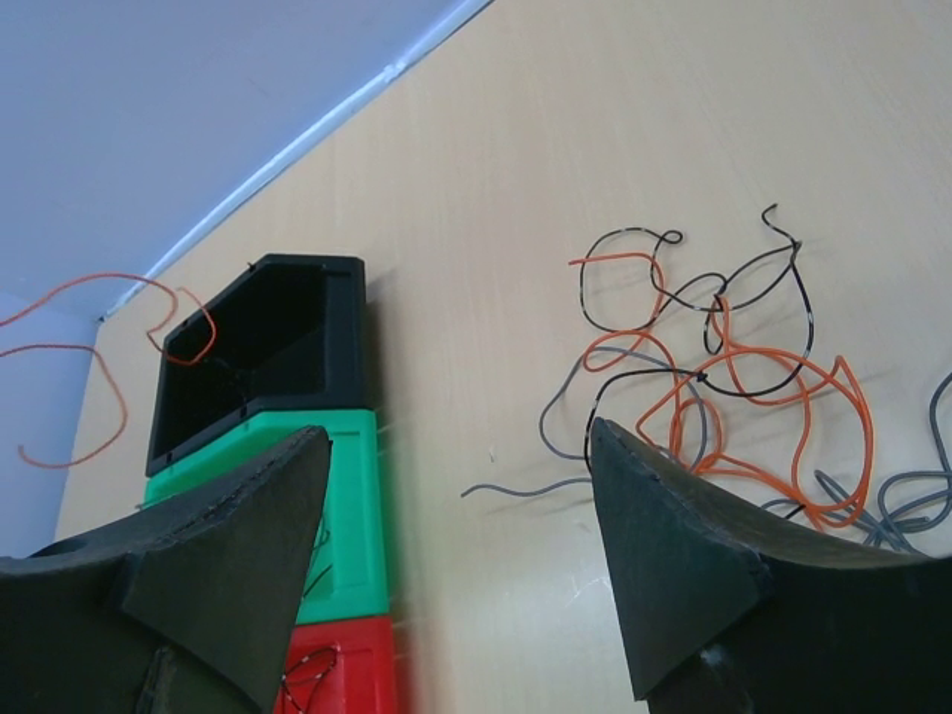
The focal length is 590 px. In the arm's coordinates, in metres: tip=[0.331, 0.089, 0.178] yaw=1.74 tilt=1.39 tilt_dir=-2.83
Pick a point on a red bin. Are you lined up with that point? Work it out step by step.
Red bin: pixel (350, 662)
Going straight down, the gripper lands at: (687, 528)
Offset right in the picture: about -0.168 m
Offset up in the picture: about -0.052 m
Picture right, in the arm's axes = (cos(yaw), sin(yaw)) = (cos(1.74), sin(1.74)) = (-0.168, 0.986)
Picture up, in the arm's axes = (-sin(yaw), cos(yaw)) = (-0.986, -0.168)
Move = offset right * picture right + offset up * picture up = -0.168 * (-0.168, 0.986) + (-0.052) * (-0.986, -0.168) = (0.079, -0.157) m
New position = tip + move = (0.331, 0.089) + (0.079, -0.157) = (0.410, -0.068) m
Distance to move = sqrt(0.079^2 + (-0.157)^2) = 0.176 m
Lined up (within 0.02 m)? 0.176 >= 0.02, so no
